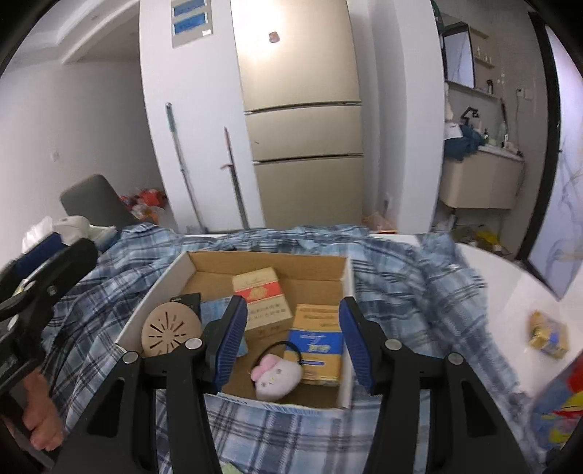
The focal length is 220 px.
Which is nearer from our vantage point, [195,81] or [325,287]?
[325,287]

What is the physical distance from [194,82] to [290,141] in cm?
96.5

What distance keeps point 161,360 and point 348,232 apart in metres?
0.350

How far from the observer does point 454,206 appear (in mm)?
1116

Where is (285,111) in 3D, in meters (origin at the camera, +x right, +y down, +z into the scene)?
(-0.021, -0.580, 0.863)

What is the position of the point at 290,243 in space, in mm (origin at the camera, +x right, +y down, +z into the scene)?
(0, -1, 340)

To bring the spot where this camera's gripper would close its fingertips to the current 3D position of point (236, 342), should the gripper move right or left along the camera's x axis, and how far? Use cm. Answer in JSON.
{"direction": "left", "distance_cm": 2.5}

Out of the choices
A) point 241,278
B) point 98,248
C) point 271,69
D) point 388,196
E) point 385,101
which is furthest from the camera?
point 388,196

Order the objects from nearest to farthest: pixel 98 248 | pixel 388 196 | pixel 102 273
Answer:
pixel 102 273 < pixel 98 248 < pixel 388 196

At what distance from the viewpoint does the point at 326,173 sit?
39.92 inches

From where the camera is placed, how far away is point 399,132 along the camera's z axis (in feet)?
3.323

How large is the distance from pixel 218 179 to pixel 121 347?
156.6 cm

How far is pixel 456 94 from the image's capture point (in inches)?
39.88

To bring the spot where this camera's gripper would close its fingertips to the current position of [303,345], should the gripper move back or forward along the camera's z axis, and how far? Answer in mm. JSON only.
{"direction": "forward", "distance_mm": 71}

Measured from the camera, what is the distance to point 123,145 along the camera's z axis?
2159 mm

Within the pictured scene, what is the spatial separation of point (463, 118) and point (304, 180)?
1.370 meters

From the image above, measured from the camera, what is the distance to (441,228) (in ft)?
5.264

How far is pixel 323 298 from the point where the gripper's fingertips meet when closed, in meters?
0.149

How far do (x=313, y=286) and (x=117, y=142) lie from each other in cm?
320.7

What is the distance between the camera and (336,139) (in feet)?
3.017

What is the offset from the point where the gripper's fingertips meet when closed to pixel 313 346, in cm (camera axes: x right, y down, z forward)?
(2.1, 6.1, 6.8)

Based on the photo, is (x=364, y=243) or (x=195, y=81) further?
(x=195, y=81)

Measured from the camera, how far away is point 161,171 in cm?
154.7

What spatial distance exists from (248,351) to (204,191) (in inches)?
64.46

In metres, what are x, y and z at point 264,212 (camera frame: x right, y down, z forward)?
(-0.134, -0.164, 1.157)

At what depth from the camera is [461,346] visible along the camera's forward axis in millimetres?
146

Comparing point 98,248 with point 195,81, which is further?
point 195,81
